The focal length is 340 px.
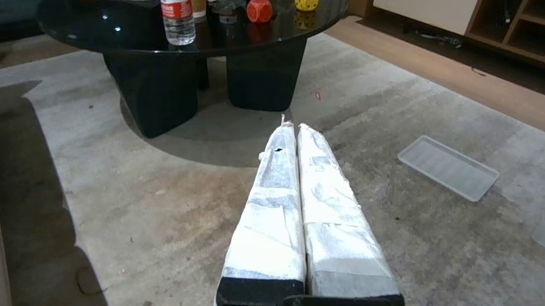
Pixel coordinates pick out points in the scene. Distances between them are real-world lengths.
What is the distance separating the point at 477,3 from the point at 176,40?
1554mm

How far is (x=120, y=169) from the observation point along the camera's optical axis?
107.0cm

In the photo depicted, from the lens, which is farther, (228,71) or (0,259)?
(228,71)

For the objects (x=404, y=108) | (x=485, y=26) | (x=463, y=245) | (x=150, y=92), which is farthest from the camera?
(x=485, y=26)

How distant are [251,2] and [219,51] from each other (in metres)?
0.207

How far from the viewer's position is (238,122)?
1.290 meters

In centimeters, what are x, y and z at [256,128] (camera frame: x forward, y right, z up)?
(125.9, -6.3, 8.9)

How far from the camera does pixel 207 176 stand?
1059 mm

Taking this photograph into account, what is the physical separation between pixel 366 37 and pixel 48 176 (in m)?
1.739

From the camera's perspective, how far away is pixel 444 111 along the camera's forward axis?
4.575 feet

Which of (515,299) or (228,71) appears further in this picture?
(228,71)

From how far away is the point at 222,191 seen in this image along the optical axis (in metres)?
1.011

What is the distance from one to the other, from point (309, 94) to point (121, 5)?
2.608 feet

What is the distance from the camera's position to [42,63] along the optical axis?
1613 millimetres

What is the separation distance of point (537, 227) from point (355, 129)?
24.04 inches

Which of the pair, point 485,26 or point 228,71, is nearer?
point 228,71

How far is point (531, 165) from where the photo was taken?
115.4 cm

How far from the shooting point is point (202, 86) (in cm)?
145.3

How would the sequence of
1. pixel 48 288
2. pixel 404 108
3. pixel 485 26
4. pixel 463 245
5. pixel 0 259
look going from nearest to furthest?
1. pixel 0 259
2. pixel 48 288
3. pixel 463 245
4. pixel 404 108
5. pixel 485 26

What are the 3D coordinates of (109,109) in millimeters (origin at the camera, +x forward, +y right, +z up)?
(1333, -661, 177)

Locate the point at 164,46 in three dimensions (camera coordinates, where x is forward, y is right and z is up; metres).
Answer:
(0.760, -0.249, 0.243)

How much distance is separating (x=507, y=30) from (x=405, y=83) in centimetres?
56.3

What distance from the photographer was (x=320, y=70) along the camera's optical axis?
1.636m
